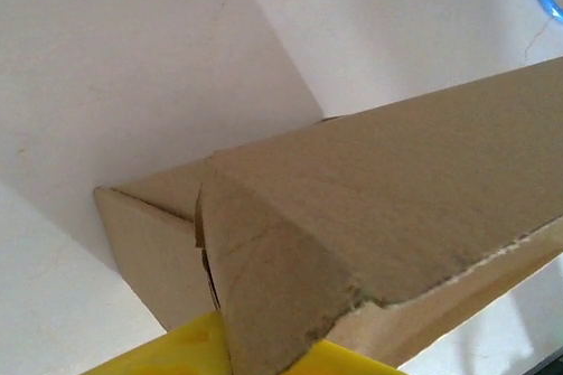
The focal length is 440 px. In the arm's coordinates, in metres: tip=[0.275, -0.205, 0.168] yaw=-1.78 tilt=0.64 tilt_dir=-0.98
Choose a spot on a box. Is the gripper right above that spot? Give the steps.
Box: pixel (365, 230)
Spot straight below the gripper: (119, 251)
Offset right in the image ≈ 0.007 m
Offset up in the image ≈ 0.026 m
Image right, in the arm's axes = (cos(yaw), sin(yaw)) = (cos(-1.78), sin(-1.78)) = (-0.208, -0.978)
Image up, in the arm's axes = (-sin(yaw), cos(yaw)) = (0.978, -0.208)
Move = offset right × image right + offset up × image up = 0.007 × (-0.208, -0.978) + 0.026 × (0.978, -0.208) = (0.024, -0.012) m
New position = tip + move = (0.275, -0.205) + (0.024, -0.012) = (0.299, -0.217) m
Length of the move = √(0.024² + (-0.012)²) = 0.027 m
Lined up (within 0.02 m)? 0.027 ≥ 0.02, so no
